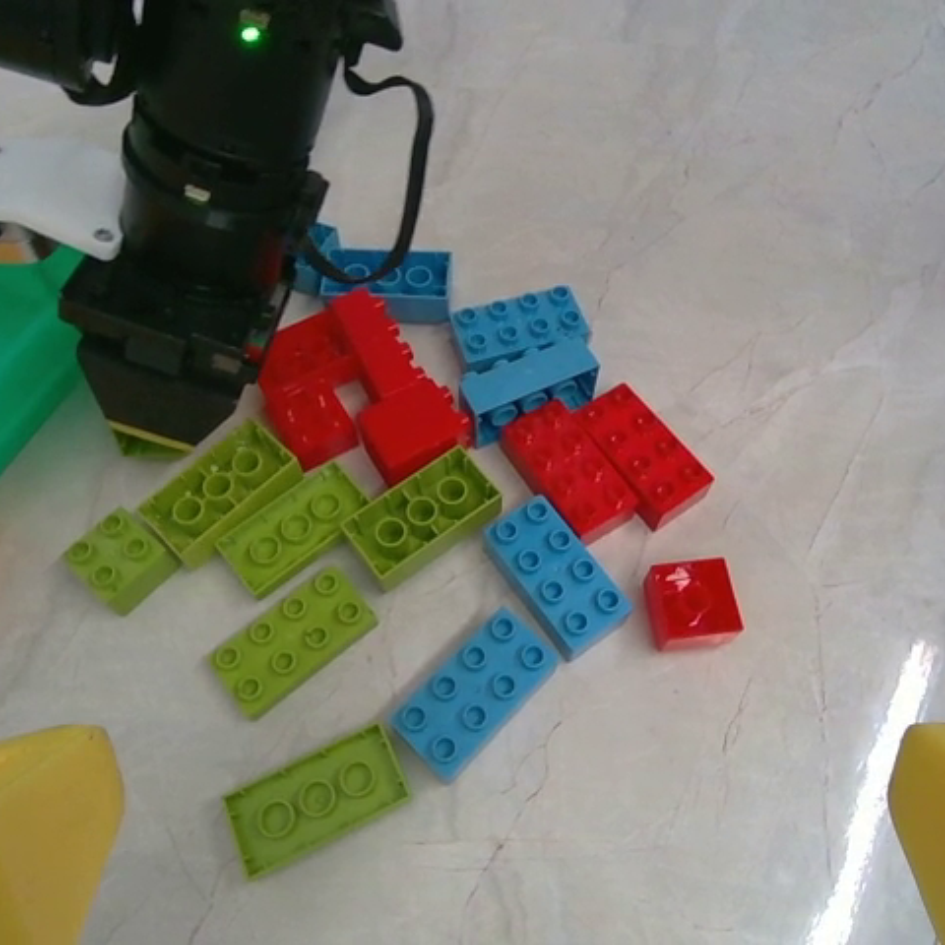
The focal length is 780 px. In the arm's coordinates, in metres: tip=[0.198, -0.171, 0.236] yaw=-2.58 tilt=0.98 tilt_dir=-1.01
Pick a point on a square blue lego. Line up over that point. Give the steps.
Square blue lego: pixel (455, 713)
Where the gripper would land: (497, 869)
Error right in the picture ≈ -0.017 m
Error up in the picture ≈ 0.052 m
Picture right, in the arm's axes = (cos(yaw), sin(yaw)) = (cos(-2.58), sin(-2.58)) = (-0.846, -0.533)
Picture up, in the arm's axes = (-sin(yaw), cos(yaw)) = (0.533, -0.846)
Move = error right × picture right + error up × picture up = -0.017 × (-0.846, -0.533) + 0.052 × (0.533, -0.846) = (0.042, -0.035) m
Target = tip + move = (0.198, -0.171) + (0.042, -0.035) = (0.240, -0.206) m
Distance to move = √(0.042² + (-0.035)²) = 0.055 m
Already lined up (within 0.02 m)? 0.055 ≥ 0.02, so no
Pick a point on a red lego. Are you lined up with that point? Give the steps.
Red lego: pixel (692, 601)
Where the gripper would land: (497, 869)
Error right in the picture ≈ 0.078 m
Error up in the picture ≈ 0.095 m
Picture right, in the arm's axes = (cos(yaw), sin(yaw)) = (cos(-2.58), sin(-2.58)) = (-0.846, -0.533)
Picture up, in the arm's axes = (-sin(yaw), cos(yaw)) = (0.533, -0.846)
Move = error right × picture right + error up × picture up = 0.078 × (-0.846, -0.533) + 0.095 × (0.533, -0.846) = (-0.015, -0.122) m
Target = tip + move = (0.198, -0.171) + (-0.015, -0.122) = (0.183, -0.293) m
Distance to move = √((-0.015)² + (-0.122)²) = 0.123 m
Lined up (within 0.02 m)? 0.123 ≥ 0.02, so no
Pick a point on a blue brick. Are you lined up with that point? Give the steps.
Blue brick: pixel (569, 591)
Where the gripper would land: (497, 869)
Error right in the picture ≈ 0.029 m
Error up in the picture ≈ 0.101 m
Picture right, in the arm's axes = (cos(yaw), sin(yaw)) = (cos(-2.58), sin(-2.58)) = (-0.846, -0.533)
Picture up, in the arm's axes = (-sin(yaw), cos(yaw)) = (0.533, -0.846)
Move = error right × picture right + error up × picture up = 0.029 × (-0.846, -0.533) + 0.101 × (0.533, -0.846) = (0.029, -0.101) m
Target = tip + move = (0.198, -0.171) + (0.029, -0.101) = (0.227, -0.272) m
Distance to move = √(0.029² + (-0.101)²) = 0.105 m
Lined up (within 0.02 m)? 0.105 ≥ 0.02, so no
